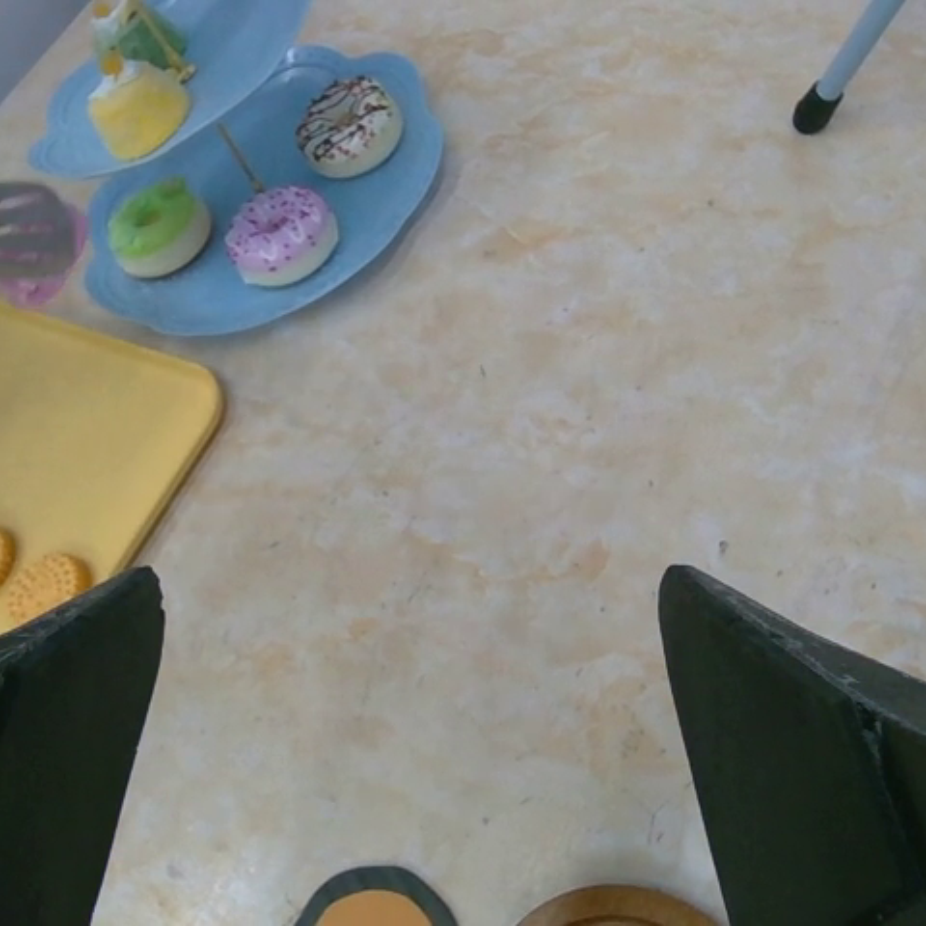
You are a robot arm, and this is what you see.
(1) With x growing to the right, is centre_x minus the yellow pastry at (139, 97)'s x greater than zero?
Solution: yes
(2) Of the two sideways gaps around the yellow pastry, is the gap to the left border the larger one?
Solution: no
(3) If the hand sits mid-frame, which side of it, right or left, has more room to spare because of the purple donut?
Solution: right
